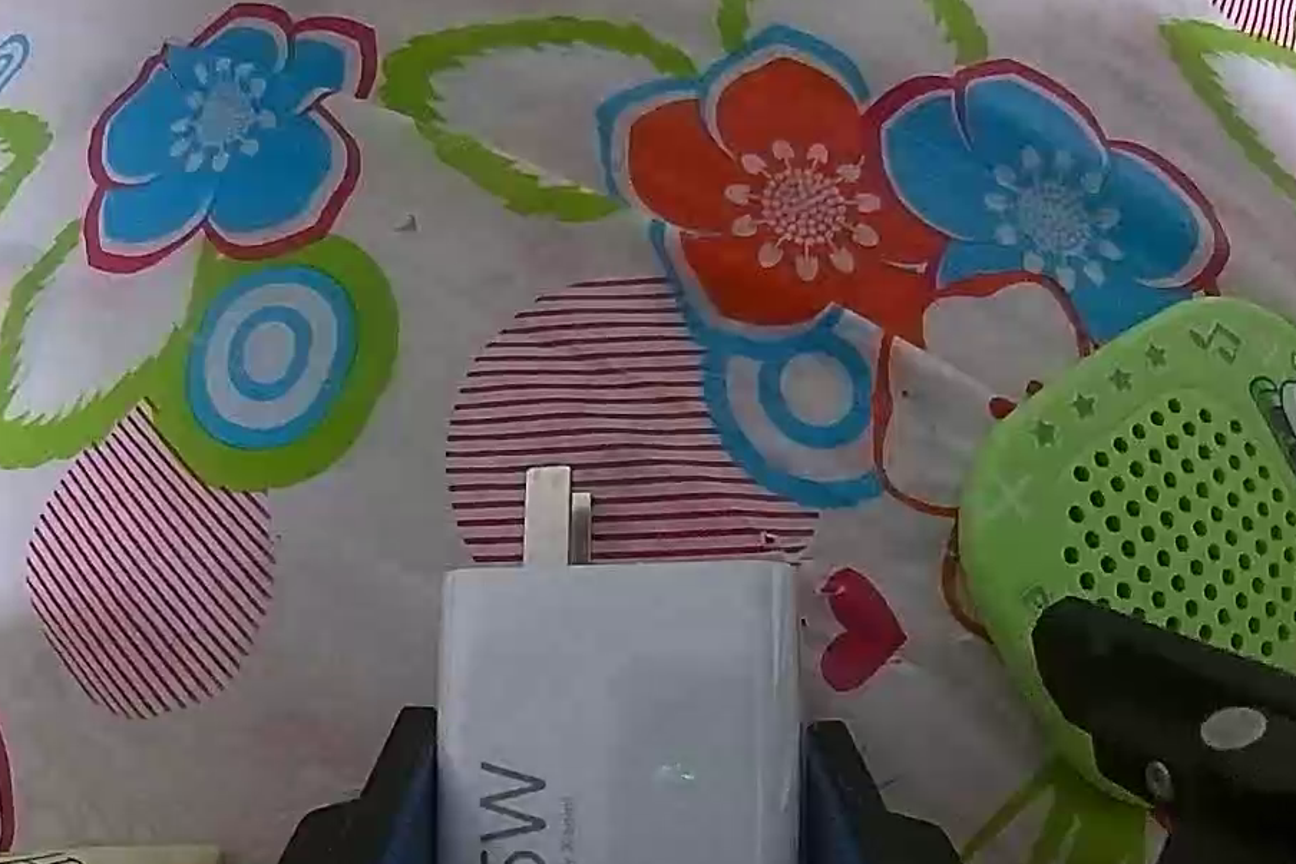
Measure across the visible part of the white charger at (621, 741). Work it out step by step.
True size ≈ 4.4 cm
Edges: (439, 738), (799, 744)
Apparent size = √((799 - 439)² + (744 - 738)²) = 360 px
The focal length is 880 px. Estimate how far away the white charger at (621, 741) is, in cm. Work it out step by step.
Distance from the camera = focal length × true size / apparent size = 880 × 4.4 / 360 = 10.8 cm
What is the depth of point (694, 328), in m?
0.144
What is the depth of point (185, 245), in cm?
15.9
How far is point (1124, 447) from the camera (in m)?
0.127
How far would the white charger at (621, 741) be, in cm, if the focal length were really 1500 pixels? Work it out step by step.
Distance from the camera = focal length × true size / apparent size = 1500 × 4.4 / 360 = 18.3 cm
